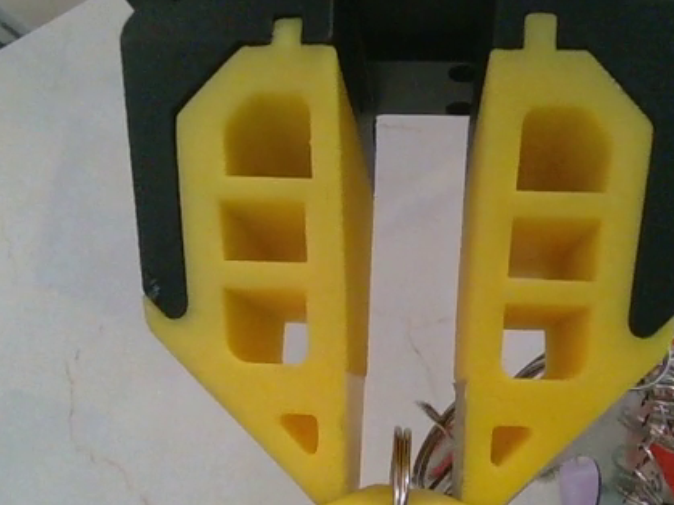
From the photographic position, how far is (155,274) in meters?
0.084

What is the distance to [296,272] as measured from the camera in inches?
3.23

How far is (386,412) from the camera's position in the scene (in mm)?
302

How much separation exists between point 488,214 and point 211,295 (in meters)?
0.037

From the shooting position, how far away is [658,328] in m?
0.075

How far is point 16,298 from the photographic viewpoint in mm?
512

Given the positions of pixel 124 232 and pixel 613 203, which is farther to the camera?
pixel 124 232

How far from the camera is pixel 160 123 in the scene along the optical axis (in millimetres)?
82

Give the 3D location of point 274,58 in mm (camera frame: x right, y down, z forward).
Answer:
(-8, -24, 80)

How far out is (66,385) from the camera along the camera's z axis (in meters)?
0.435

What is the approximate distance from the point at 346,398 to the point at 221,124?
0.039 metres

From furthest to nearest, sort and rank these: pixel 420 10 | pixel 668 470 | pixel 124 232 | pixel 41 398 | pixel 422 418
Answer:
pixel 124 232 > pixel 41 398 > pixel 422 418 > pixel 668 470 > pixel 420 10

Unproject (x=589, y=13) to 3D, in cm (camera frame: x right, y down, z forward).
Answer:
(3.0, -2.8, 7.3)

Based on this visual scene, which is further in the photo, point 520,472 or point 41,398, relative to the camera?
point 41,398

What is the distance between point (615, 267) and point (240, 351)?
0.163 feet

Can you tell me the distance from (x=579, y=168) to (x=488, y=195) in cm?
1.5

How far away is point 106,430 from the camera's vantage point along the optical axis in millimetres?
396

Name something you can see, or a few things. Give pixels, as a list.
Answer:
- keyring (401, 460)
